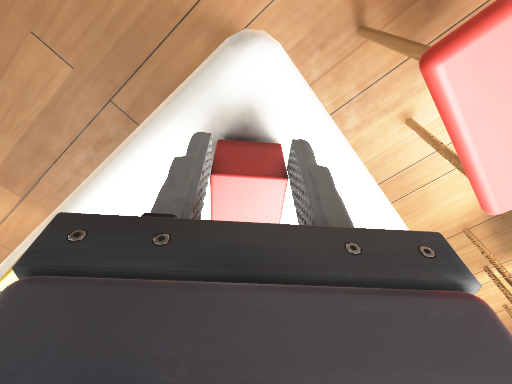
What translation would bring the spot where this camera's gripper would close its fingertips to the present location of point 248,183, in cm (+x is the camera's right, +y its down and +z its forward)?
(-0.1, 1.9, -0.3)

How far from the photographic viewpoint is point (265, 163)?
16.8 cm

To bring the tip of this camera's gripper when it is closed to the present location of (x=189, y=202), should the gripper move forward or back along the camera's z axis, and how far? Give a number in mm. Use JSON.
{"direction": "back", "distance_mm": 58}

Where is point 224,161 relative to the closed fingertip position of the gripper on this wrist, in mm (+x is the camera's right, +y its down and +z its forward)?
(-16, 6, 4)

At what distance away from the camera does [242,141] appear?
0.190 metres

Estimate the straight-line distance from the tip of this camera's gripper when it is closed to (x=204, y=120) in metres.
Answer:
0.044

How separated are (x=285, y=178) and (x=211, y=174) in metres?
0.042

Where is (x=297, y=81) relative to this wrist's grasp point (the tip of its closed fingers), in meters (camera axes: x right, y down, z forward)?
(0.030, -0.048, 0.019)

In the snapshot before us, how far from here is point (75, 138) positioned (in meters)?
1.004

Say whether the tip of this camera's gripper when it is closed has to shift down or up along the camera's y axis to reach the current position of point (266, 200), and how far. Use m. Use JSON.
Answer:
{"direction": "down", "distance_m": 0.029}

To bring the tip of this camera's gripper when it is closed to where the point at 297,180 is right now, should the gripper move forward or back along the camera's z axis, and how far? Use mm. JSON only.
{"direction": "back", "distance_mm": 29}

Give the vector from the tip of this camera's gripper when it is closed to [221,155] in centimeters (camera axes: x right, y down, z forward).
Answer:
(-1.8, 0.1, 0.9)

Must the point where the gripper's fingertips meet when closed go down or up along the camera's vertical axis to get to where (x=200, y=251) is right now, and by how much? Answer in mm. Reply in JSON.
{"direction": "down", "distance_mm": 39}

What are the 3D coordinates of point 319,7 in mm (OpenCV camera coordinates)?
(180, -522, 782)

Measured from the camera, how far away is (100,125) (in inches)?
38.43

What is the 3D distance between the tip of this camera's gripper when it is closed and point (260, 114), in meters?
0.033

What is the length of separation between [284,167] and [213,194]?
0.045 m

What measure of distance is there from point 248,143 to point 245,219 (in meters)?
0.052

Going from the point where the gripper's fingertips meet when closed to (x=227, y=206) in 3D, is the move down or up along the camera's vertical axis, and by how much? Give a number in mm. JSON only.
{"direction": "down", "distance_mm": 33}

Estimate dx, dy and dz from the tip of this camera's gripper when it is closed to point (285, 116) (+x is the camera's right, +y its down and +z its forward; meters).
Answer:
(0.023, -0.026, 0.021)
